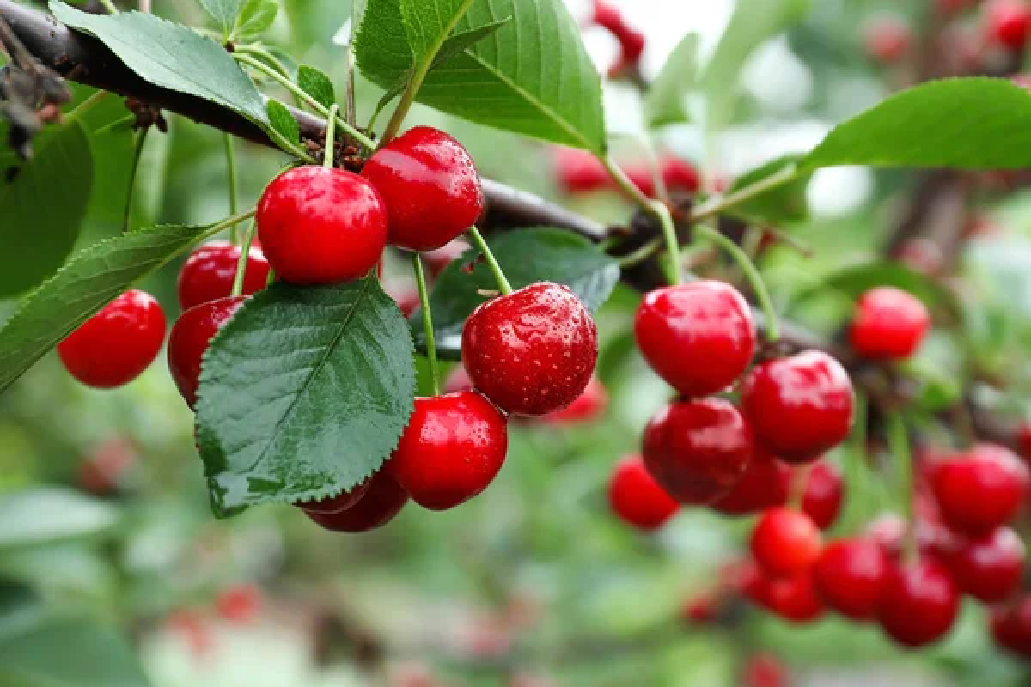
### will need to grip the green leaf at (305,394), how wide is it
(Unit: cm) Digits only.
2.8

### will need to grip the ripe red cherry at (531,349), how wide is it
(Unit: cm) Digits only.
2.0

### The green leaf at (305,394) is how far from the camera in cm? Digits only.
20.1

